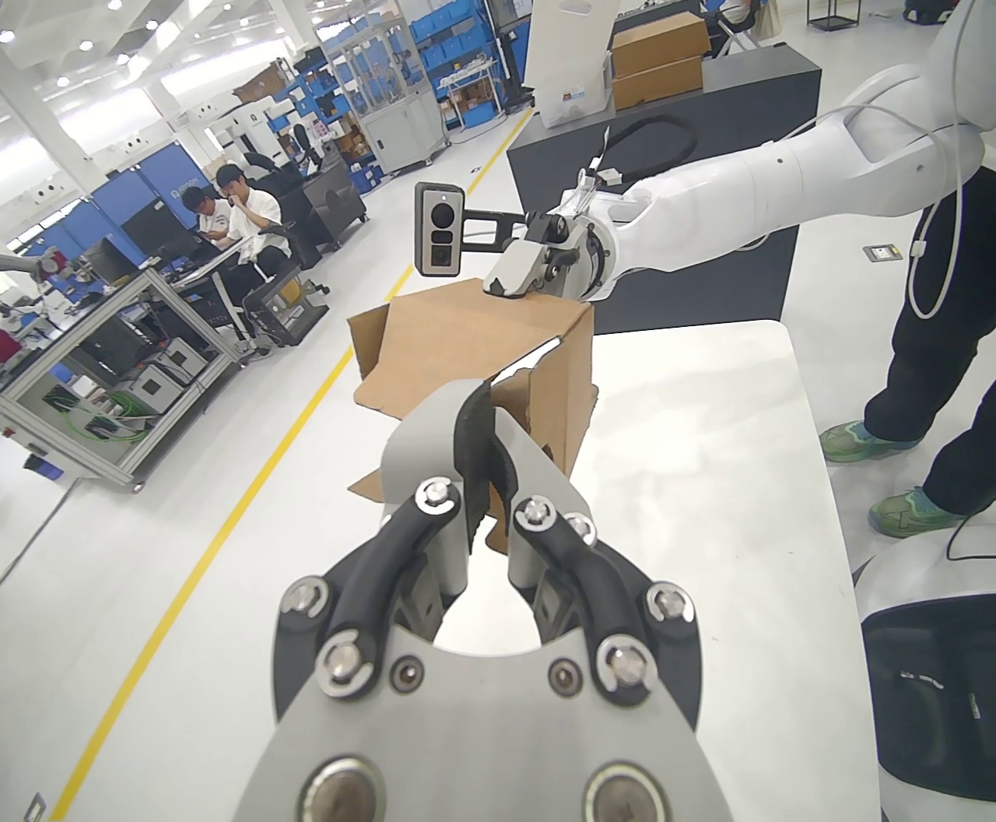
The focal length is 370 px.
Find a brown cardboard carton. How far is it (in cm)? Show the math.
Pixel: (672, 38)
Opposite edges: (613, 54), (706, 31)
Size in the image = sqrt((706 - 613)^2 + (54 - 31)^2) = 96 px
Real size ≈ 21.1 cm
Distance from the camera = focal length * real size / size in the image = 370 * 21.1 / 96 = 81.3 cm
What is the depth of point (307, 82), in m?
5.369
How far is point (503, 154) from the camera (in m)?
4.250
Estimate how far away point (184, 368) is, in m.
2.557
